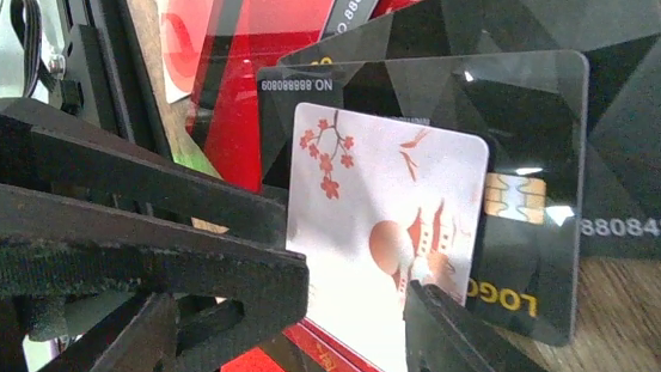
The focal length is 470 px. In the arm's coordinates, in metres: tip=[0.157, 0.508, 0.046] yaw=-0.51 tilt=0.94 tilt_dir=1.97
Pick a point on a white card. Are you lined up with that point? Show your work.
White card: at (385, 194)
Going straight down, the gripper lands at: (311, 306)
Error right in the picture ≈ 0.006 m
Error up in the picture ≈ 0.024 m
Picture right, in the arm's axes = (cos(yaw), sin(yaw)) = (cos(-0.51), sin(-0.51)) = (0.873, -0.488)
Picture up, in the arm's axes = (-sin(yaw), cos(yaw)) = (0.488, 0.873)
Move = error right · picture right + error up · picture up = 0.006 · (0.873, -0.488) + 0.024 · (0.488, 0.873) = (0.017, 0.018) m
Target = tip + move = (0.157, 0.508) + (0.017, 0.018) = (0.174, 0.526) m
Length of the move = √(0.017² + 0.018²) = 0.025 m
Lined up (within 0.02 m)? 0.025 ≥ 0.02, so no
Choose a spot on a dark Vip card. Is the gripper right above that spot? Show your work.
Dark Vip card: at (518, 101)
Going straight down, the gripper lands at: (311, 306)
Error right in the picture ≈ 0.037 m
Error up in the picture ≈ 0.042 m
Picture right, in the arm's axes = (cos(yaw), sin(yaw)) = (cos(-0.51), sin(-0.51)) = (0.873, -0.488)
Picture up, in the arm's axes = (-sin(yaw), cos(yaw)) = (0.488, 0.873)
Move = error right · picture right + error up · picture up = 0.037 · (0.873, -0.488) + 0.042 · (0.488, 0.873) = (0.053, 0.019) m
Target = tip + move = (0.157, 0.508) + (0.053, 0.019) = (0.210, 0.527) m
Length of the move = √(0.053² + 0.019²) = 0.056 m
Lined up (within 0.02 m)? 0.056 ≥ 0.02, so no
